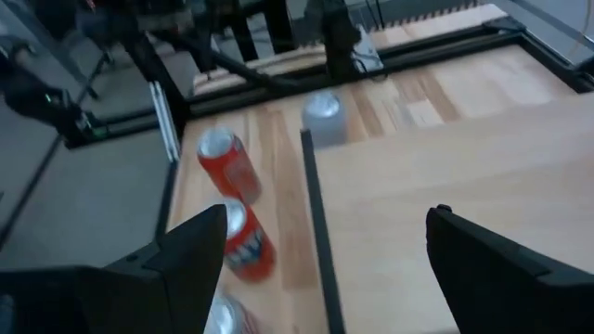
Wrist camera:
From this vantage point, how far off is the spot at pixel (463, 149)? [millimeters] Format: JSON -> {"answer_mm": 307}
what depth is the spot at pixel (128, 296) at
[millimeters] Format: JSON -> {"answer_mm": 51}
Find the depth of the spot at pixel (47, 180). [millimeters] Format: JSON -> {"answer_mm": 1907}
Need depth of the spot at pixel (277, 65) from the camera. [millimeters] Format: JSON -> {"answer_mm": 714}
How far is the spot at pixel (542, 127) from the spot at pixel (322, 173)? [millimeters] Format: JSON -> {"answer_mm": 230}
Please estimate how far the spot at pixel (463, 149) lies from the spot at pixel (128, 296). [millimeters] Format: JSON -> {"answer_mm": 326}
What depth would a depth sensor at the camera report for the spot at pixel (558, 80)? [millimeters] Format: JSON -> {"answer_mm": 530}
